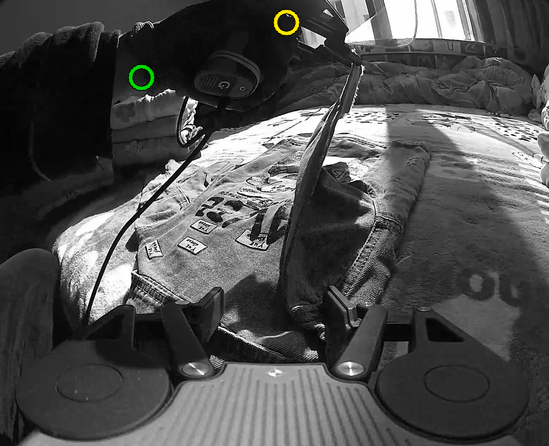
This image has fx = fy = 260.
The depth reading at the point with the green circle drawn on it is 15cm.
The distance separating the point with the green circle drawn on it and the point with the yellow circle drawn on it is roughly 13cm.
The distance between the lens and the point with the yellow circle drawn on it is 18cm.
